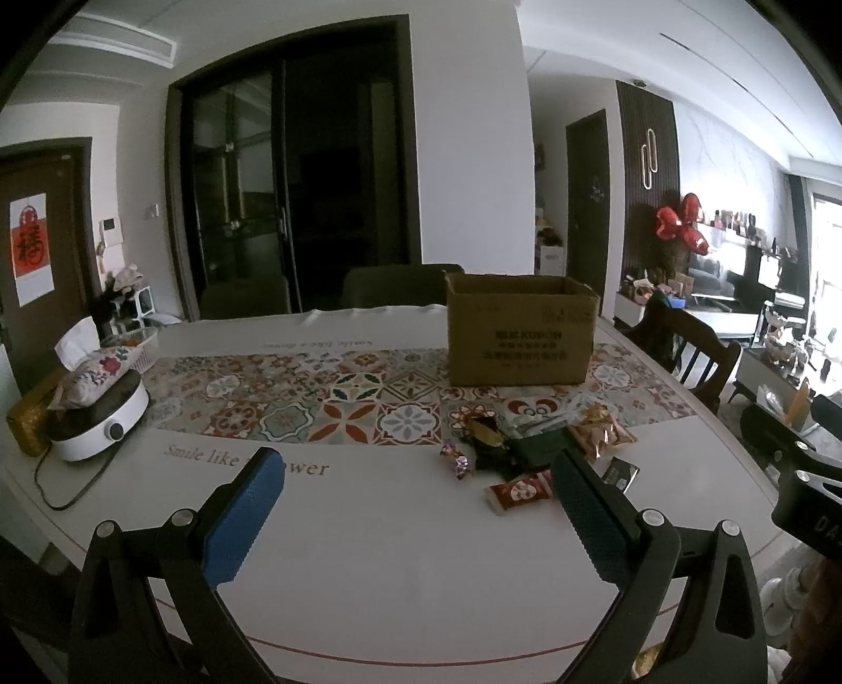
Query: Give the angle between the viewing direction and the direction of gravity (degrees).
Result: 67
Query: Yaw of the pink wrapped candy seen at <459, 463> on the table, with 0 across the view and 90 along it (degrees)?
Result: 70
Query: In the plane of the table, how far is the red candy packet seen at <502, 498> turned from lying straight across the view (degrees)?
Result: 7
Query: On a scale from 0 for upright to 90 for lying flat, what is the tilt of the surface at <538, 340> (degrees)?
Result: 2
